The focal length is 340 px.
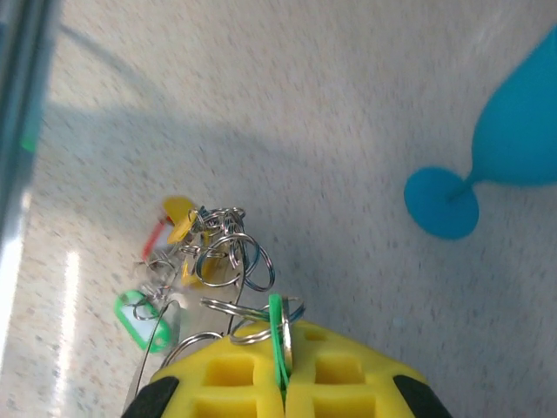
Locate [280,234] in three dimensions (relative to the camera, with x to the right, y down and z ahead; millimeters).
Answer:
(1, 18, 283)

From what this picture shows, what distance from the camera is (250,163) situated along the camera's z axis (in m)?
0.305

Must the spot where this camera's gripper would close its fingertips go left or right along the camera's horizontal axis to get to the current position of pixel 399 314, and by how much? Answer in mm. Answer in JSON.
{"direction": "right", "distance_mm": 95}

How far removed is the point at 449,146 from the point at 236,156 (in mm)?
218

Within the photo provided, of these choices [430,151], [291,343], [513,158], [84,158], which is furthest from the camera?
[430,151]

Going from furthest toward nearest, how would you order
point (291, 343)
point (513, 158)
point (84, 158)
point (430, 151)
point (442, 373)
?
point (430, 151), point (84, 158), point (442, 373), point (513, 158), point (291, 343)

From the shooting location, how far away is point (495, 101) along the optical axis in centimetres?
21.0

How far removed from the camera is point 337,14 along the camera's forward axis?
0.403m

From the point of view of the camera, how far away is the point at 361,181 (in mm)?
316

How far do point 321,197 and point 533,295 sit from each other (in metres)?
0.205

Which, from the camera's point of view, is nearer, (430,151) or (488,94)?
(430,151)

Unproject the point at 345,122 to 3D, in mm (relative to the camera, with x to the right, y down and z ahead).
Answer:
(65, -90, 340)

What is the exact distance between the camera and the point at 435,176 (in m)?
0.327

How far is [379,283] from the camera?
0.279 meters

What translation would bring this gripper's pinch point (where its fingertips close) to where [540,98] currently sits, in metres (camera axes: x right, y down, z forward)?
(0.135, -0.094, 0.084)

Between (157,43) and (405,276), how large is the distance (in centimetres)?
32.7

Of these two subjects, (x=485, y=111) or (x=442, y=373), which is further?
(x=442, y=373)

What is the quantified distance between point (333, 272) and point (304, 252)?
0.028m

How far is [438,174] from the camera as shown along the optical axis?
329 millimetres

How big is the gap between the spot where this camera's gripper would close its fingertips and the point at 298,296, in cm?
17.5

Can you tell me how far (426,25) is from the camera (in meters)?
0.420

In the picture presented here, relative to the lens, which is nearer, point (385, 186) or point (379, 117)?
point (385, 186)

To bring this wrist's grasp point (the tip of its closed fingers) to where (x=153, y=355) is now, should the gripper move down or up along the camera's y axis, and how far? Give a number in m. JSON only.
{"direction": "down", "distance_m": 0.064}

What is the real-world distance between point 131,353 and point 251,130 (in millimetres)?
209

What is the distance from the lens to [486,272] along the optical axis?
298 mm

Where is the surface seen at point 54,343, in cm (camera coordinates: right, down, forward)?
(-15.2, 8.8, 22.7)

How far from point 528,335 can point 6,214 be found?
0.429 metres
